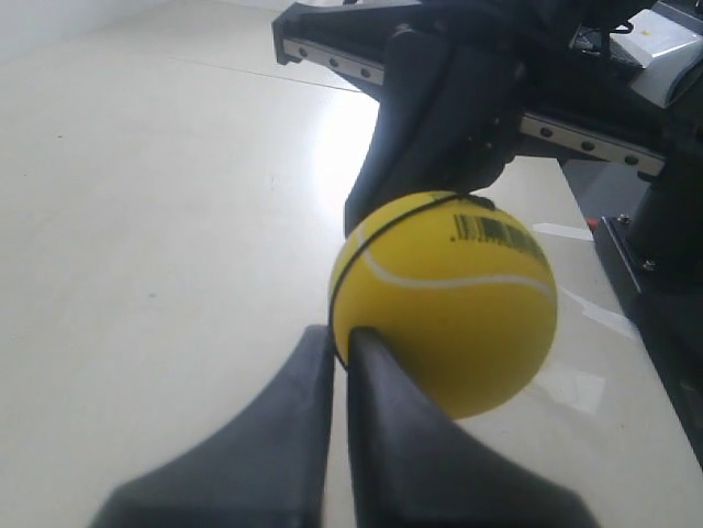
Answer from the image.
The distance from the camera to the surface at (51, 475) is 25.1 centimeters.
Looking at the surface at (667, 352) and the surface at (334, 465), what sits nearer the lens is the surface at (334, 465).
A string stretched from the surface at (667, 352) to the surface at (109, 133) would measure 52.9 centimeters.
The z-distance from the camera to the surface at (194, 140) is 56.5 centimeters.
